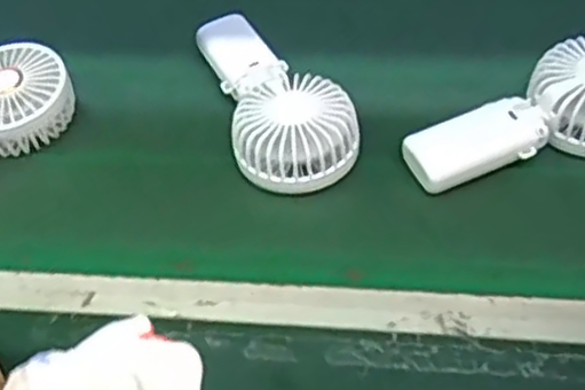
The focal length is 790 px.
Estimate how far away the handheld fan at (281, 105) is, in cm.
59.4
